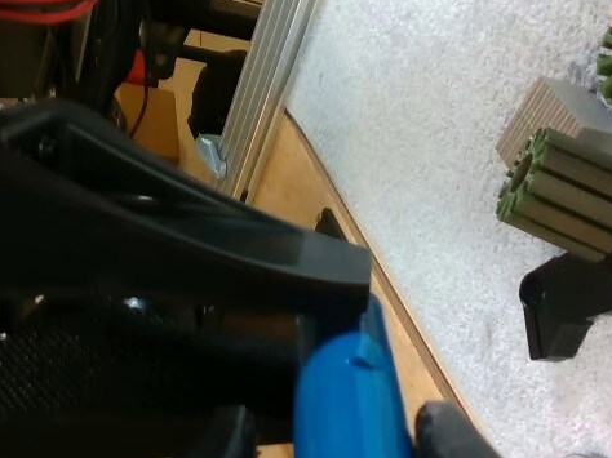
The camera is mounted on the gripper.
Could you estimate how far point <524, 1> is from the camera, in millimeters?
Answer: 398 mm
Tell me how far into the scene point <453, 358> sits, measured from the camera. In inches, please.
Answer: 16.6 in
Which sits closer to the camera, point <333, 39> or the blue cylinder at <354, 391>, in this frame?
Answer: the blue cylinder at <354, 391>
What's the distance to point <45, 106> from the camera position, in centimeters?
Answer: 15.8 cm
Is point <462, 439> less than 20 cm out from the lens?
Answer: yes
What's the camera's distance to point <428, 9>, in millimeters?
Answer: 479 mm
